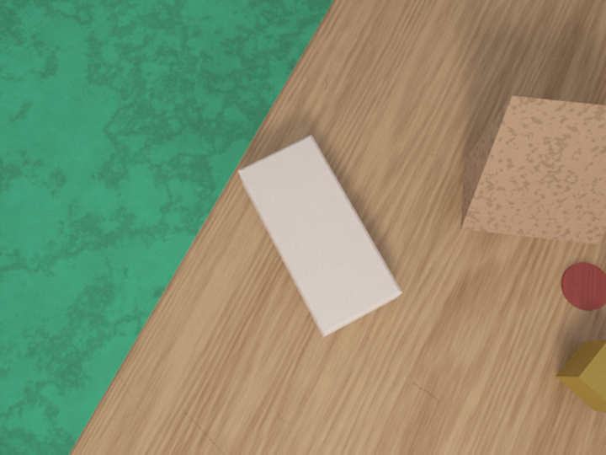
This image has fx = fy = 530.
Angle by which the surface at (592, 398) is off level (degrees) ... 90 degrees
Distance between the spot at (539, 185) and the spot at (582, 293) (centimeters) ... 6.4 cm
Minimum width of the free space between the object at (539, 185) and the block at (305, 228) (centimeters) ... 5.1 cm
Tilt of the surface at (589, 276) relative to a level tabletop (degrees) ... 0 degrees
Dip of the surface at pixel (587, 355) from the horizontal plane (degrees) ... 90 degrees
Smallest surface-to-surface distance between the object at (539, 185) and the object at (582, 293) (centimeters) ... 1.1 cm
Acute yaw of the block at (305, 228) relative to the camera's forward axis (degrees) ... 26 degrees
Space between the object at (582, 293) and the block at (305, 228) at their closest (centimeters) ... 8.8 cm
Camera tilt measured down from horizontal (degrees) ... 75 degrees
